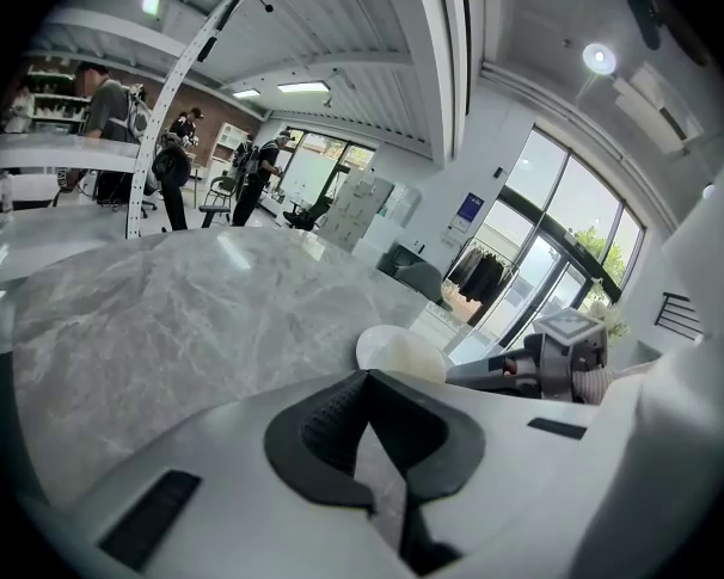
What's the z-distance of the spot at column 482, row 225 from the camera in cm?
275

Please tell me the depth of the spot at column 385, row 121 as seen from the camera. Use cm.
253

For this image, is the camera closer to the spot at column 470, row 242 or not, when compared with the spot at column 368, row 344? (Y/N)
N

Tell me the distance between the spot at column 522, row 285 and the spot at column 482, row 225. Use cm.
138

